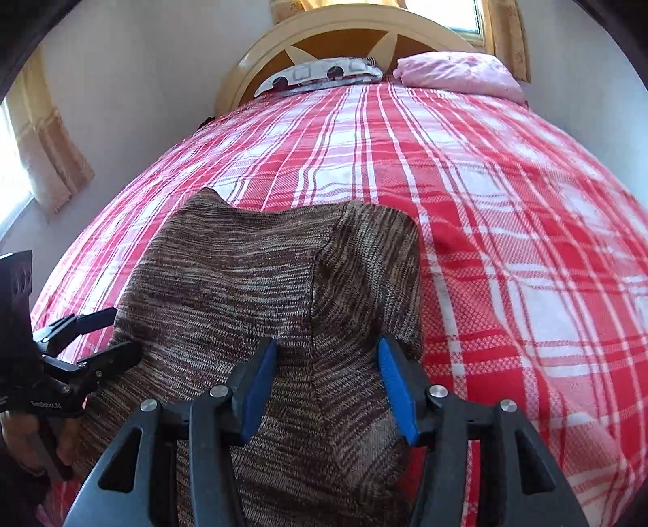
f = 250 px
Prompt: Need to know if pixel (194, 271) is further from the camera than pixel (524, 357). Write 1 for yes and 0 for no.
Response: 1

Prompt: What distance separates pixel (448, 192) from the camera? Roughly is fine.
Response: I'd say 20 centimetres.

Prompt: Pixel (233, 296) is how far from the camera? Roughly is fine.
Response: I'd say 13 centimetres.

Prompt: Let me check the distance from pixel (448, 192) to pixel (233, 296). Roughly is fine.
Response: Looks like 20 centimetres.

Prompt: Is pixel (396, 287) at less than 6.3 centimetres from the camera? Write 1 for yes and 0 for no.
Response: 0

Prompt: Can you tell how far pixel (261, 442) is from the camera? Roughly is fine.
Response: Pixel (261, 442) sits about 9 centimetres away.

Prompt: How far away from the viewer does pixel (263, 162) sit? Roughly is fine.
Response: About 33 centimetres from the camera.

